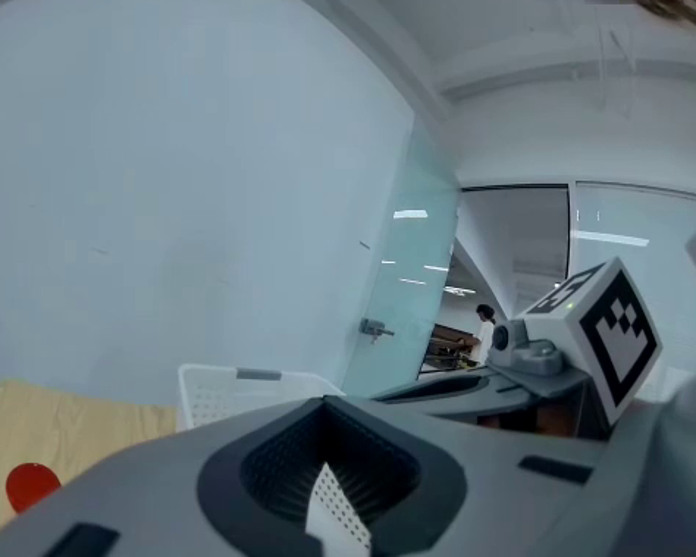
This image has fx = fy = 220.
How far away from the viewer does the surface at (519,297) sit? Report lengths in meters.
Somewhere near 4.51 meters.
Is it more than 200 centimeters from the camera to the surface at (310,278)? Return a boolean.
False
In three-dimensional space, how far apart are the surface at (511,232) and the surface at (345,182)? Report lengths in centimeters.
~341 centimeters
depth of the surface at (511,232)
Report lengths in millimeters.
3183 millimeters.
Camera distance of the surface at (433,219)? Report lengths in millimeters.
About 1582 millimeters.
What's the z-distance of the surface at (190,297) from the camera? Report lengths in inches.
About 25 inches from the camera.
